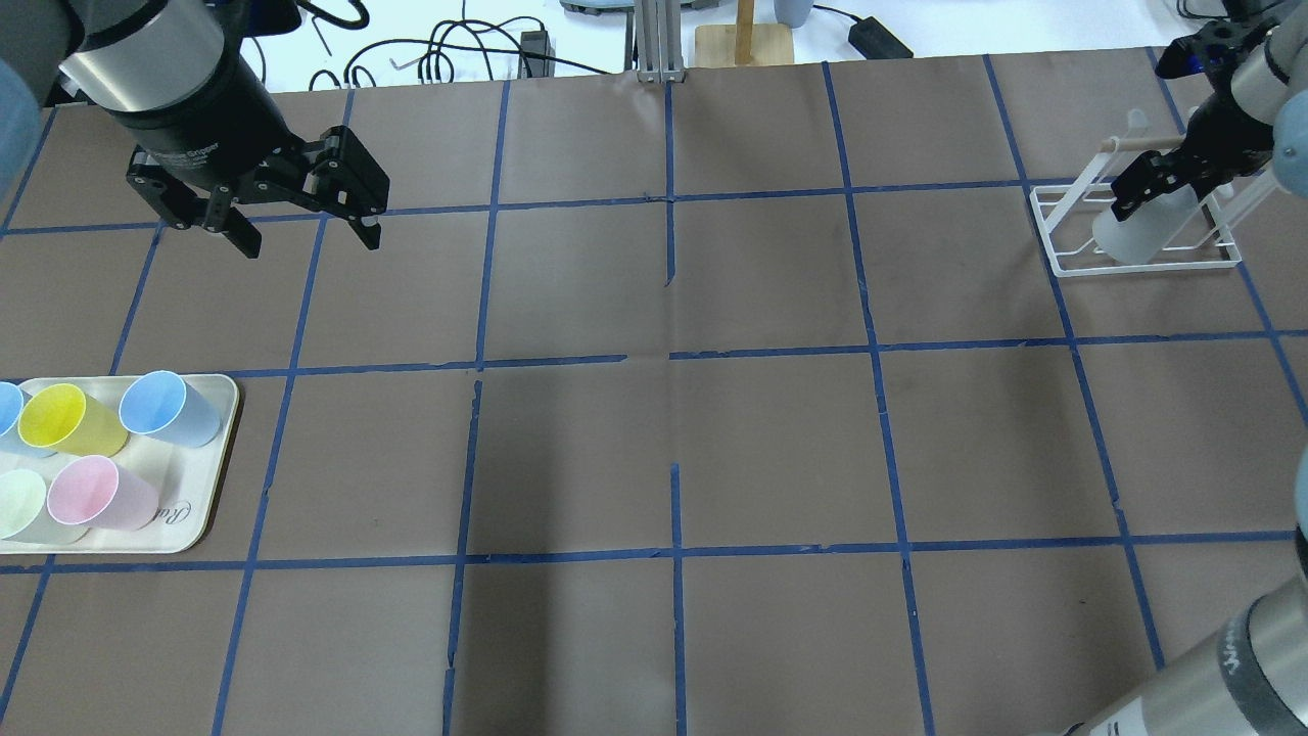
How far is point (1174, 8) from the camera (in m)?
1.17
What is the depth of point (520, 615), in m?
0.77
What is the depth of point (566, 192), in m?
0.99
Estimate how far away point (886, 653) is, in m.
0.73
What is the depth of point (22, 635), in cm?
78.6
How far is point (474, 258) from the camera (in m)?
0.96
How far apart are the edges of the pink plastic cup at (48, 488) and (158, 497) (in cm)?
9.9
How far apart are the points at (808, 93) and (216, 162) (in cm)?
84.3
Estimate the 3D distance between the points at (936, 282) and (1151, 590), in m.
0.41
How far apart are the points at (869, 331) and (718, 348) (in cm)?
18.6
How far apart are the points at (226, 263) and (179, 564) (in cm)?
41.2
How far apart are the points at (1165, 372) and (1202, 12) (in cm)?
71.3
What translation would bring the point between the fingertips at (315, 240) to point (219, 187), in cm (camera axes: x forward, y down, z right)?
-9.1, -1.7, -1.6
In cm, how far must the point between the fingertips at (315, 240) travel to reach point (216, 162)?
13.6
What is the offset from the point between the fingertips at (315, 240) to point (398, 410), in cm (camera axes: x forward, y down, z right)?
33.6, 14.8, -6.0
